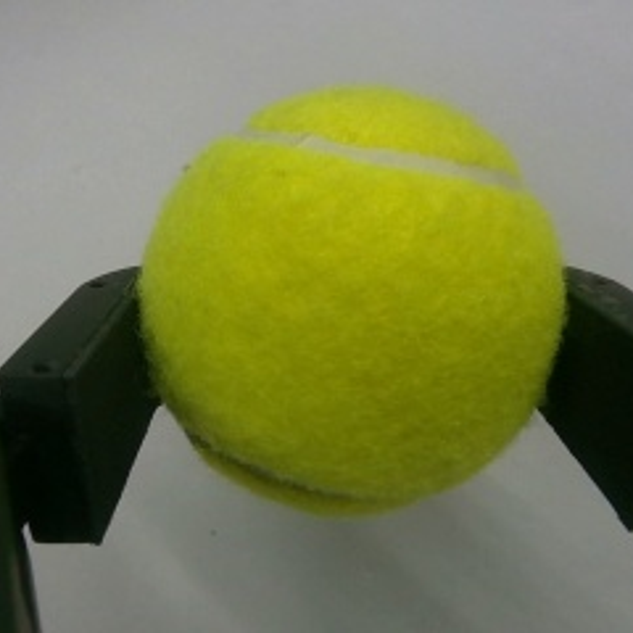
Could you tell me the width of the tennis ball, in centimeters? Reply in plain English.
Close to 6.0 centimetres.

Checking: how far is the tennis ball from my camera right now, in centimeters? Reply in plain English.
Estimated at 7.1 centimetres.

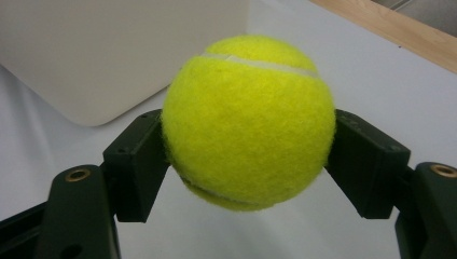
Checking: how far is the tennis ball from my camera right now, in centimeters? Reply in plain English.
Estimated at 7.1 centimetres.

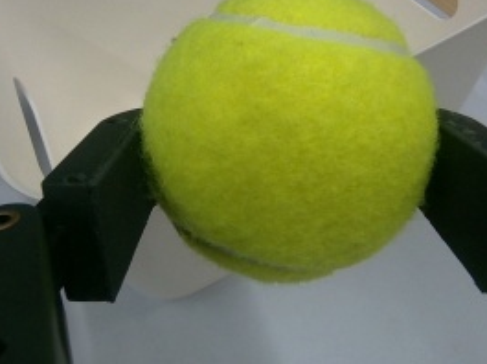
Checking: how far is the tennis ball from my camera right now, in centimeters? Reply in plain English.
Estimated at 7.1 centimetres.

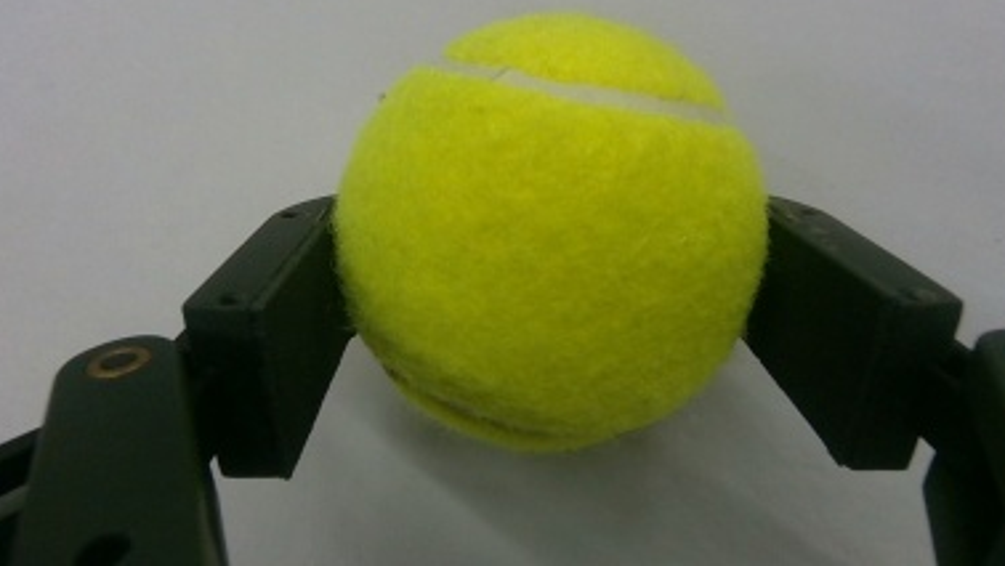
Checking: how far is the tennis ball from my camera right now, in centimeters? Reply in plain English.
Estimated at 7.0 centimetres.

